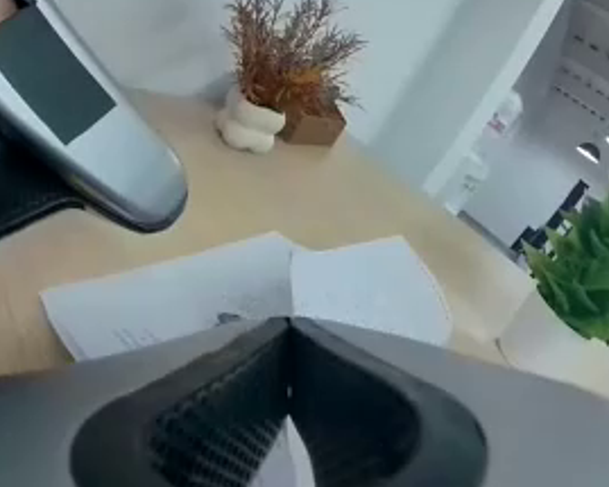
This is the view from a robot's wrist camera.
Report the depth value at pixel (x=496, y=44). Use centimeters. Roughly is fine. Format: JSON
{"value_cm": 111}
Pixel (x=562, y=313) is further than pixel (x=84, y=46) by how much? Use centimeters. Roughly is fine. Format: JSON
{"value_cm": 30}
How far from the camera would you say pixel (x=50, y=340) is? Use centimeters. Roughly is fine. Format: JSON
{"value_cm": 18}
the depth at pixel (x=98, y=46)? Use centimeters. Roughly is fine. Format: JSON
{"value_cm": 41}
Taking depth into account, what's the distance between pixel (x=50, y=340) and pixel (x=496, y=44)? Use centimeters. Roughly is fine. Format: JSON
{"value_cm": 156}
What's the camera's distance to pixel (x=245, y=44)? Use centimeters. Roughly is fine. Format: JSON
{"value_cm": 42}
